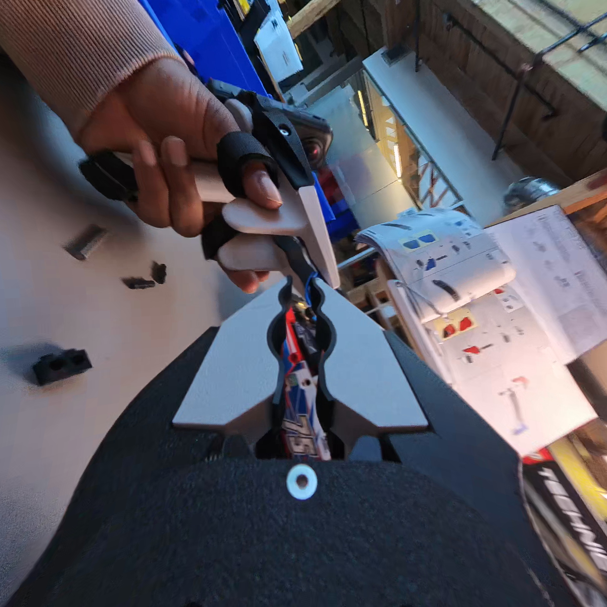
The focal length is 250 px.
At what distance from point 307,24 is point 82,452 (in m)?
6.195

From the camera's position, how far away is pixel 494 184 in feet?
11.993

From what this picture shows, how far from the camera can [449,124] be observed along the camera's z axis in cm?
413.7

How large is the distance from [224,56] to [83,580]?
702 mm

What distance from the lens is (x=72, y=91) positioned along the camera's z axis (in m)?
0.131

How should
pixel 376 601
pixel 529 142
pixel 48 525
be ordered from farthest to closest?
pixel 529 142
pixel 48 525
pixel 376 601

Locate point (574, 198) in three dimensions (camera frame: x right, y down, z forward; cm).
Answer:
(229.6, -89.4, 215.9)

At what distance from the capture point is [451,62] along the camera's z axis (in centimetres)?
427.1

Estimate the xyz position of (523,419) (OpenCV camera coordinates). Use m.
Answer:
(0.362, 0.192, 0.420)

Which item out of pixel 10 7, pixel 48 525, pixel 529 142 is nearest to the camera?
pixel 48 525

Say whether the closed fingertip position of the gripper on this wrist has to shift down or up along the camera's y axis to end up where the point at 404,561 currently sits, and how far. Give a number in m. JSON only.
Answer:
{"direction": "down", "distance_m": 0.055}

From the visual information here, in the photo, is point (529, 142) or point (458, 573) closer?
point (458, 573)

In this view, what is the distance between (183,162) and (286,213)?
65mm

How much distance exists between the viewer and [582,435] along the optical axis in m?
3.619

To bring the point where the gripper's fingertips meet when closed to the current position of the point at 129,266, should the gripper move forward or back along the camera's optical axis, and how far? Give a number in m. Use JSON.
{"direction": "forward", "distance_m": 0.019}

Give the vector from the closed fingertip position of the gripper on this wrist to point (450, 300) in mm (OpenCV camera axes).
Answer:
(254, 9, 288)

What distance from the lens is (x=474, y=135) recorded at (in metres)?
3.936

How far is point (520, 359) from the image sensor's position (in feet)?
1.442

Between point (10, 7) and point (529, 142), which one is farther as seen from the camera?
point (529, 142)

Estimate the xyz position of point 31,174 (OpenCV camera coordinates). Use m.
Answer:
(-0.150, -0.071, 0.141)

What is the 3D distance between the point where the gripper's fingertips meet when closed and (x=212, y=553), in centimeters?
12.5

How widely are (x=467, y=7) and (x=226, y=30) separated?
4.658 meters

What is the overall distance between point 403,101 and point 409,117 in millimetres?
369

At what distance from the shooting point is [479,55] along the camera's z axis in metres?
3.657

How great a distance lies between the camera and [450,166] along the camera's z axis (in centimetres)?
397.9

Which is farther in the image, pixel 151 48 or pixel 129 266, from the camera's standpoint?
pixel 129 266
